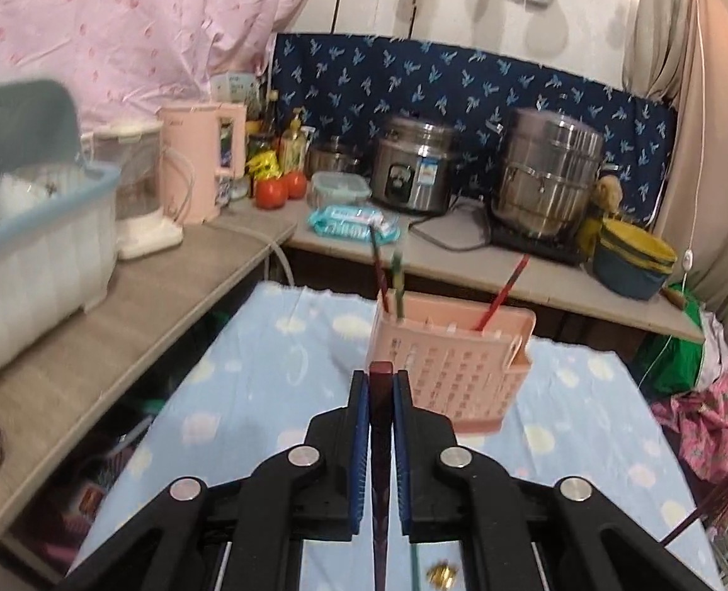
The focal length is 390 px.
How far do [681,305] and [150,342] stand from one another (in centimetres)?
120.8

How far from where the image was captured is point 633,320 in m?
0.735

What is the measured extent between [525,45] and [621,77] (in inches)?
15.41

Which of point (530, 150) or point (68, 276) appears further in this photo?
point (530, 150)

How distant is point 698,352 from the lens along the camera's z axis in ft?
2.643

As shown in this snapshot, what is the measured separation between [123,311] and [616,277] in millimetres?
1027

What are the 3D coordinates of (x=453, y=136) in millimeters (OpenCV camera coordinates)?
(244, -437, 986)

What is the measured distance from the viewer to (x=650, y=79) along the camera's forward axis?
91.2 centimetres

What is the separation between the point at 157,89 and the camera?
73.0 centimetres

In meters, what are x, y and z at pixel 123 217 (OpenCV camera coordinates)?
(-0.427, -0.133, 0.580)

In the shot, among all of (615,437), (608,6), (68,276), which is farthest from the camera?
(608,6)

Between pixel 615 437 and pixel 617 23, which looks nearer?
pixel 615 437

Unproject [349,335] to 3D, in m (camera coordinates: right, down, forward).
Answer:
(-0.022, 0.059, 0.572)

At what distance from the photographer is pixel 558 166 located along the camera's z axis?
82.2 cm

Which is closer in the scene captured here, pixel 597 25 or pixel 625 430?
pixel 625 430

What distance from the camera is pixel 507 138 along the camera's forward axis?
899 mm

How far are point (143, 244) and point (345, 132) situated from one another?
0.918 meters

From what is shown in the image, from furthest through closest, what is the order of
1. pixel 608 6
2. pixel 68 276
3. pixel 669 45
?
pixel 608 6 > pixel 669 45 > pixel 68 276

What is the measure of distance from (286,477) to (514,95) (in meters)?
1.302

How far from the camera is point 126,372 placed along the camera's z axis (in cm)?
37.0

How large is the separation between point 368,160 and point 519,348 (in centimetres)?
97.7

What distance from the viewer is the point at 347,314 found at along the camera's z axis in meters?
0.620

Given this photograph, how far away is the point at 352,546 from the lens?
0.979 feet
